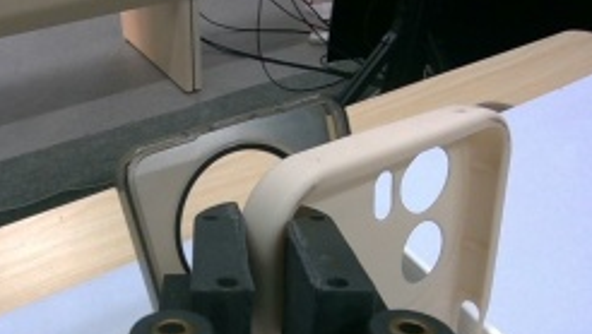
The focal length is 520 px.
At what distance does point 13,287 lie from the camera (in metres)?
0.300

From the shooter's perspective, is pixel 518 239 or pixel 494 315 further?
pixel 518 239

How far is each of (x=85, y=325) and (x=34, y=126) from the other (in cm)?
155.7

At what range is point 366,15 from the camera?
5.281 ft

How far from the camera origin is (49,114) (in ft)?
5.465

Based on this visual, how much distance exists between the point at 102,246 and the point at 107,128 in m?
1.383

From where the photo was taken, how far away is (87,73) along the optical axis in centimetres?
190.7

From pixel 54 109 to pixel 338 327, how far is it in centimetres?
183.0

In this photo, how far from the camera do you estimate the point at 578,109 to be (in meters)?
0.486

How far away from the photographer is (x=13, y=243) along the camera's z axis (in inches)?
12.97

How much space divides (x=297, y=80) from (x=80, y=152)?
81.9cm

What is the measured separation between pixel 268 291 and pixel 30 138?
1677mm

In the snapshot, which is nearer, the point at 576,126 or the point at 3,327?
the point at 3,327

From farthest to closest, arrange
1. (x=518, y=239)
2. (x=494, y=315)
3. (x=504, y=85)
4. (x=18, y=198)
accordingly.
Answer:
(x=18, y=198) > (x=504, y=85) > (x=518, y=239) > (x=494, y=315)

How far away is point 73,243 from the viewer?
333 mm

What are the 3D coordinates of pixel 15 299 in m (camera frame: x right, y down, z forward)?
(-0.171, 0.080, 0.292)

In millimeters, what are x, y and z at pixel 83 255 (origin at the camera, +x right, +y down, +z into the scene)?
(-140, 58, 325)

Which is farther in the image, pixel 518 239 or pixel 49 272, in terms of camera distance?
pixel 518 239

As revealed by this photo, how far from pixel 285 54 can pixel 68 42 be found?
2.955 ft

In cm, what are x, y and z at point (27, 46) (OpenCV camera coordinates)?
(-110.1, -49.9, 204.9)

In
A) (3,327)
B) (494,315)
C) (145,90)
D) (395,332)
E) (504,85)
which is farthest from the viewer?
(145,90)

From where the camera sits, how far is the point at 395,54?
5.171 ft

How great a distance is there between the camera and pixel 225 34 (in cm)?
219.8
